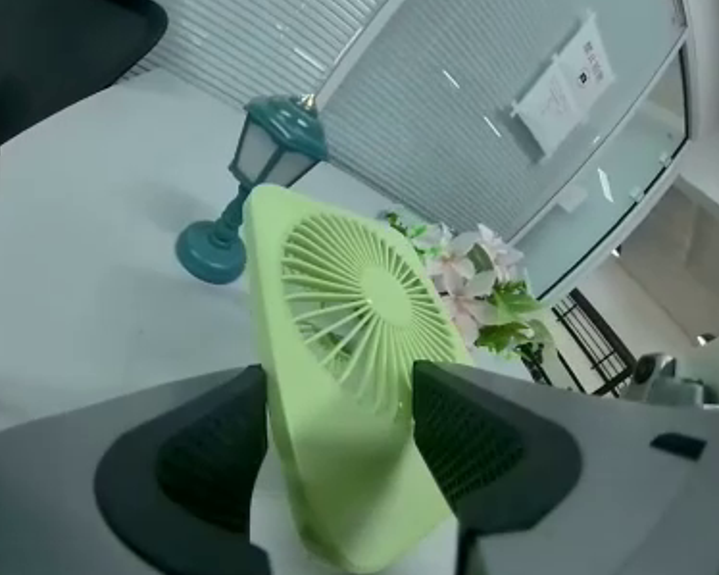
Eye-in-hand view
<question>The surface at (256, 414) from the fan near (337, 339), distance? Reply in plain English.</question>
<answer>The 3D distance between the surface at (256, 414) and the fan near (337, 339) comes to 3.7 centimeters.</answer>
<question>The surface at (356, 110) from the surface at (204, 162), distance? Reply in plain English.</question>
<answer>The 3D distance between the surface at (356, 110) and the surface at (204, 162) comes to 50.6 centimeters.</answer>
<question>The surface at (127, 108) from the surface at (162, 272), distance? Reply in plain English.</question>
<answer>The 3D distance between the surface at (127, 108) and the surface at (162, 272) comes to 31.9 centimeters.</answer>
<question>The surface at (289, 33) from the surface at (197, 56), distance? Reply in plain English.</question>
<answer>The 3D distance between the surface at (289, 33) and the surface at (197, 56) comes to 23.2 centimeters.</answer>
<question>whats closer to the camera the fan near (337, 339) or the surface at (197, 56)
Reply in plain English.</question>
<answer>In the comparison between the fan near (337, 339) and the surface at (197, 56), the closer to the camera is the fan near (337, 339).</answer>
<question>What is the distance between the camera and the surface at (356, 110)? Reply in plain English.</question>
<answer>The surface at (356, 110) sits 70.1 centimeters from the camera.</answer>
